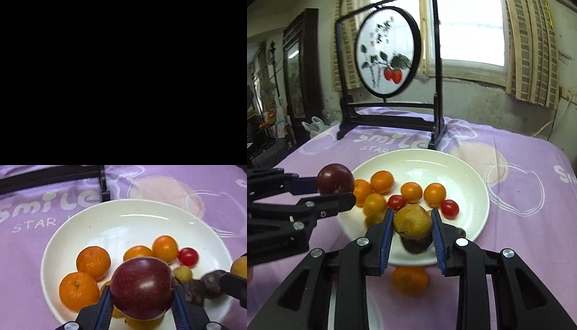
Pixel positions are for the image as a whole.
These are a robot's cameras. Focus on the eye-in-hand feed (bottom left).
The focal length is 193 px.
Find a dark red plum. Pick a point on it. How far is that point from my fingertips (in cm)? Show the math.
Where the fingertips would meet: pixel (141, 294), depth: about 13.1 cm
Dark red plum: pixel (142, 287), depth: about 9.6 cm
Ahead = object depth - fingertip depth = 9.6 - 13.1 = -3.5 cm
Right of the fingertips: about 0.1 cm
Down from the fingertips: about -1.3 cm
Straight-line distance = sqrt(ahead^2 + right^2 + down^2) = sqrt((-3.5)^2 + 0.1^2 + (-1.3)^2) = 3.7 cm
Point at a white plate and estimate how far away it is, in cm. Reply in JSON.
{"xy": [131, 212], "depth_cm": 32.9}
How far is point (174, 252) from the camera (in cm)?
25.6
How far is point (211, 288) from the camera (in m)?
0.217
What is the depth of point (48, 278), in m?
0.213
